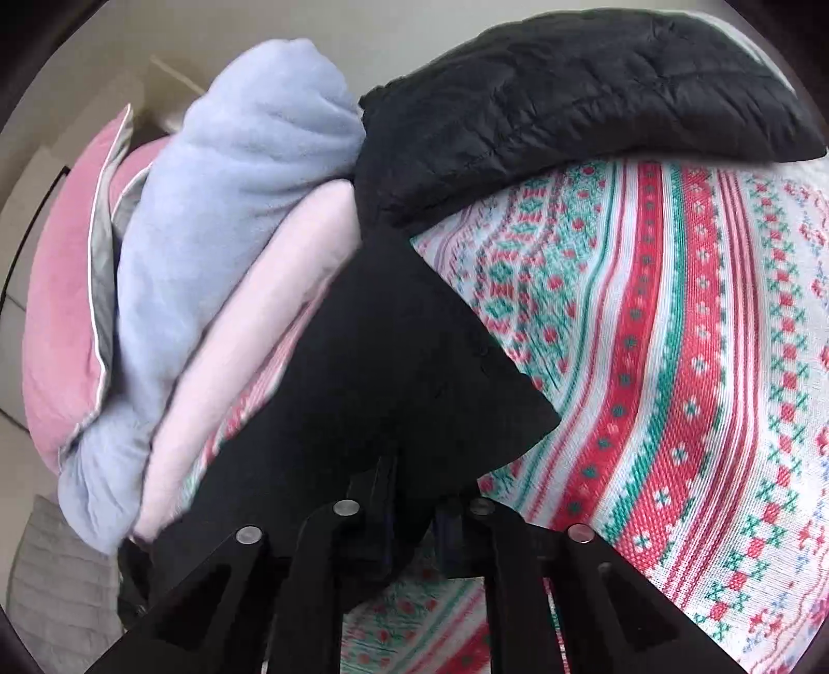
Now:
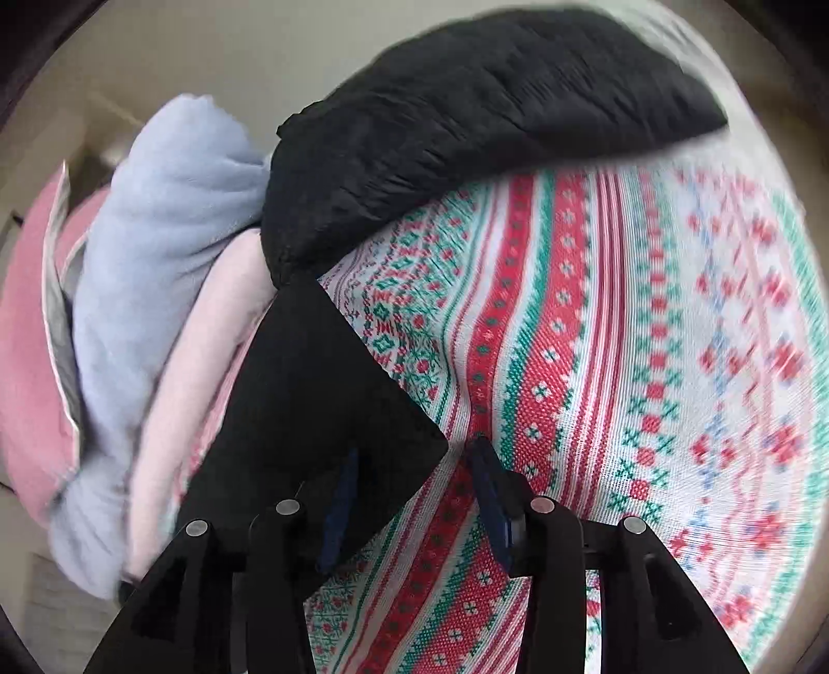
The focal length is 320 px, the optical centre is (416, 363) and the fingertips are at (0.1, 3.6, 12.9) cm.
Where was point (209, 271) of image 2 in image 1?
[286, 216]
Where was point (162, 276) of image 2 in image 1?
[233, 213]
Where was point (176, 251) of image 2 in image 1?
[255, 187]
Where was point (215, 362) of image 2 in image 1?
[277, 316]
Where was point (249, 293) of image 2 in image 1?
[329, 246]
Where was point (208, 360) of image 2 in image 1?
[270, 312]
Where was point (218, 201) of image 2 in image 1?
[310, 142]
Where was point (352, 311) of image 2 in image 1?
[460, 271]
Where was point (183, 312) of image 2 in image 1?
[250, 256]
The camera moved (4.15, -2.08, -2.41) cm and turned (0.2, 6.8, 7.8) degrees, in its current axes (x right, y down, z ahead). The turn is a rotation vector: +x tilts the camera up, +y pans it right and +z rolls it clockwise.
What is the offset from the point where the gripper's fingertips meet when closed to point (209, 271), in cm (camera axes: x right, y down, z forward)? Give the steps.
In image 1: (286, 216)
Lens distortion: noticeable, but triangulation still works here
Without the rotation = (286, 216) rotated by (-0.2, -6.8, -7.8) degrees = (219, 231)
Parallax in y = 231 − 271 = -40 px
Pixels from centre = 231 − 363 = -132 px
Depth = (focal length × move down − pixels from centre × move ahead) / parallax = (320 × (-2.08) − (-132) × (-2.41)) / (-40) = (-665.6 − 318.12) / (-40) = -983.72 / (-40) = 24.6 cm
Right of the camera ≈ -19.5 cm
Down from the camera ≈ -8.7 cm
Offset = (right, down, depth) − fingertips = (-19.5, -8.7, 24.6) − (0.1, 3.6, 12.9) = (-19.6, -12.3, 11.7) cm
Would closing now pinch that exact spot? no
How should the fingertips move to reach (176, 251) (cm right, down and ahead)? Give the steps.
In image 1: (255, 187)
Lens distortion: noticeable, but triangulation still works here
Without the rotation = (255, 187) rotated by (-0.2, -6.8, -7.8) degrees = (180, 203)
Parallax in y = 203 − 251 = -48 px
Pixels from centre = 203 − 363 = -160 px
Depth = (focal length × move down − pixels from centre × move ahead) / parallax = (320 × (-2.08) − (-160) × (-2.41)) / (-48) = (-665.6 − 385.6) / (-48) = -1051.2 / (-48) = 21.9 cm
Right of the camera ≈ -22.0 cm
Down from the camera ≈ -10.3 cm
Offset = (right, down, depth) − fingertips = (-22.0, -10.3, 21.9) − (0.1, 3.6, 12.9) = (-22.1, -13.9, 9.0) cm
Would closing now pinch that exact spot? no
